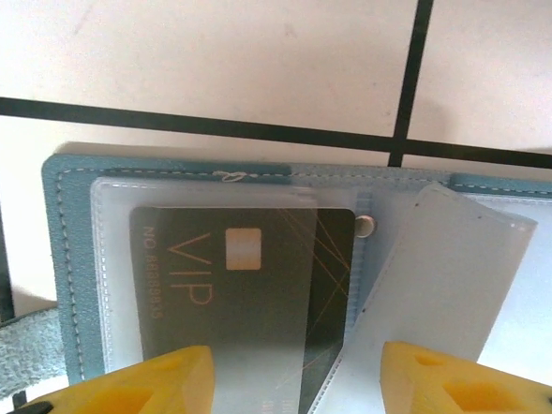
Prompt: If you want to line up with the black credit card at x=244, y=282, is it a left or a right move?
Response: The answer is left.

